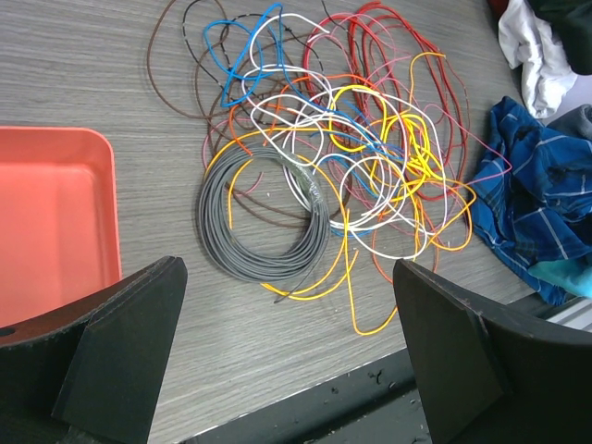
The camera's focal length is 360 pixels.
How far away is the orange tray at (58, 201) from the hand's fingertips?
Something like 18.0 centimeters.
Please estimate how far the grey coil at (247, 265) lies ahead of the gripper tips along its pointing axis.
Still 7.9 centimeters.
Relative to the gripper, how far over to the left or right is the grey coil?
Close to 3.6 centimeters to the left.
